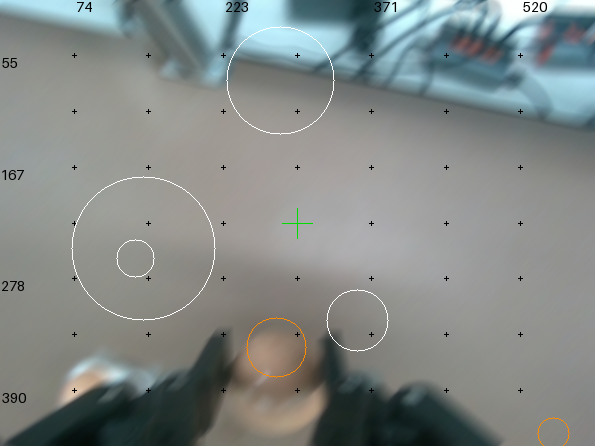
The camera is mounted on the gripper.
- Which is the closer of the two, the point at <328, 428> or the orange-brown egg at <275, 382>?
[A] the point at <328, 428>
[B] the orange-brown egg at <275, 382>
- A
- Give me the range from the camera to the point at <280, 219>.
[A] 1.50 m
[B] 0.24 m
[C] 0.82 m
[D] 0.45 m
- D
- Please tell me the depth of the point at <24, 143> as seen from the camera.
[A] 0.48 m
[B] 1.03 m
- A
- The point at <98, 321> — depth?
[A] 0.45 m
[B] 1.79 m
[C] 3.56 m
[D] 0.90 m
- A
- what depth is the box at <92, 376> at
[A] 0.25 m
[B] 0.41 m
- B
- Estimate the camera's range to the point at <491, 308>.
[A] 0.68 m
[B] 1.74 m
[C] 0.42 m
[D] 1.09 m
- C
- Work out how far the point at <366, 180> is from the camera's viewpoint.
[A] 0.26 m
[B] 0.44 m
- B
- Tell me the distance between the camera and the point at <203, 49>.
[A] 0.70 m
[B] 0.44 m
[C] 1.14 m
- B
